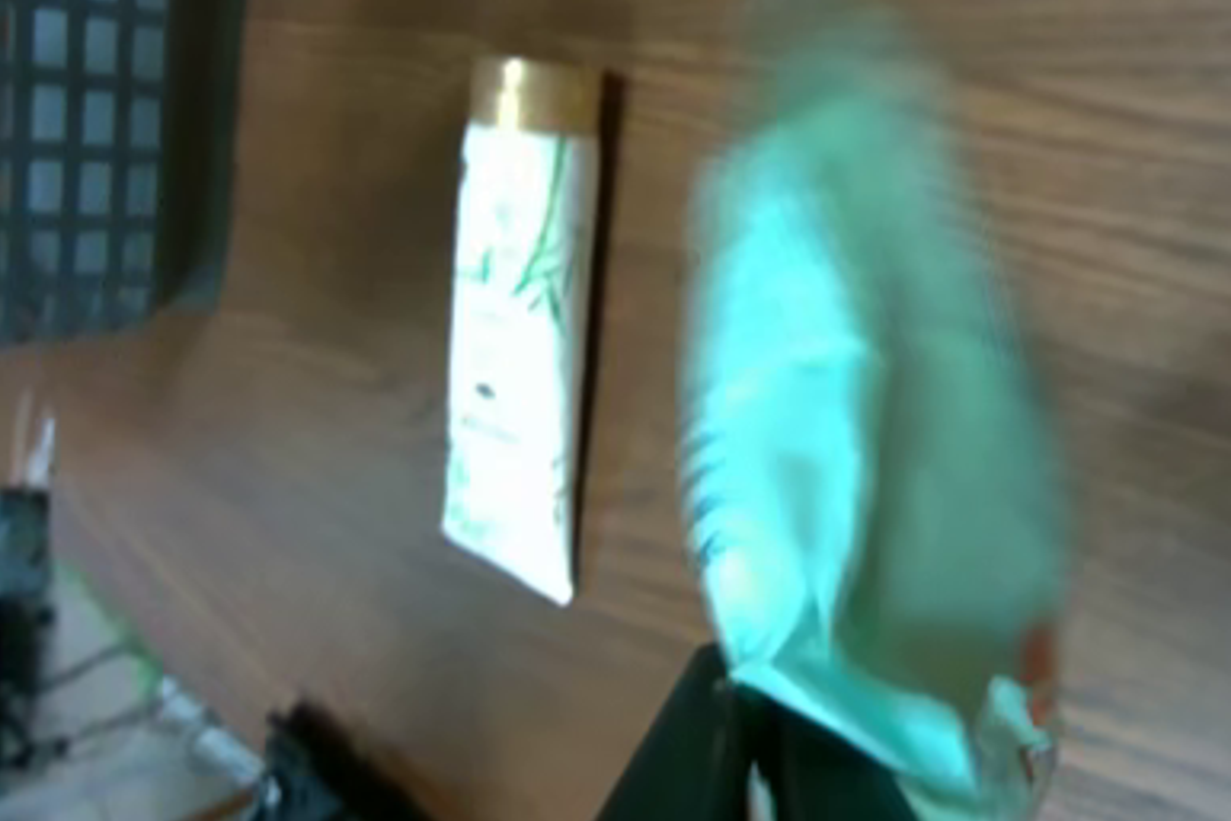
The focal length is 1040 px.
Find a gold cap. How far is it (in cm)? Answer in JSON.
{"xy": [532, 94], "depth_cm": 36.2}
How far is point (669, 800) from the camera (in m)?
0.064
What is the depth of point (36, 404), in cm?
81.1
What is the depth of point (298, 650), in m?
0.572
